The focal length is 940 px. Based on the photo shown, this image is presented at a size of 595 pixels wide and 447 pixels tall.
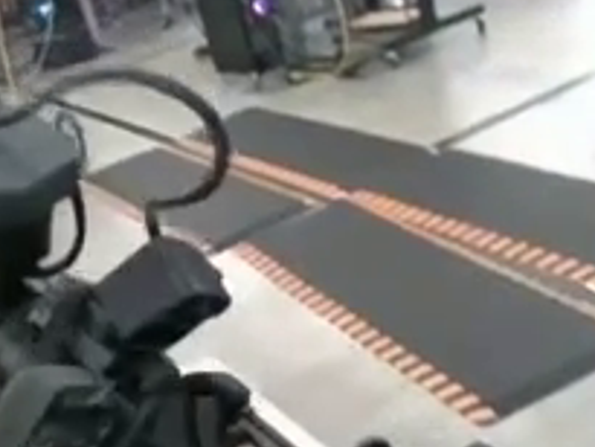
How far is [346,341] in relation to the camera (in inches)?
115.15

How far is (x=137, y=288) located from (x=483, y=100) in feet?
14.153

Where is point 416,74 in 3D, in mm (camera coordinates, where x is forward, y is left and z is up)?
(5249, -603, 771)

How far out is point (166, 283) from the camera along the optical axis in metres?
0.427

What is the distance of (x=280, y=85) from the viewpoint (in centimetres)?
559.6

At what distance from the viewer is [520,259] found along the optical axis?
123.69 inches

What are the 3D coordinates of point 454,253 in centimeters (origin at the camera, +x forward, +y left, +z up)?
(329.0, -51.4, -11.3)

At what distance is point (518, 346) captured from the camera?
105.58 inches

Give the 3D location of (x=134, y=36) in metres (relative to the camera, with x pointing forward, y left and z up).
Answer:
(6.181, 1.065, 1.190)

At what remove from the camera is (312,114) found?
5034 mm

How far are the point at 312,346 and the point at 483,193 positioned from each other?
3.587 feet

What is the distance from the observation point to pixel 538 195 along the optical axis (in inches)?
139.13

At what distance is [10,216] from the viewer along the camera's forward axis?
39.2 cm

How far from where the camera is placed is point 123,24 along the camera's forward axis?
614.2 centimetres
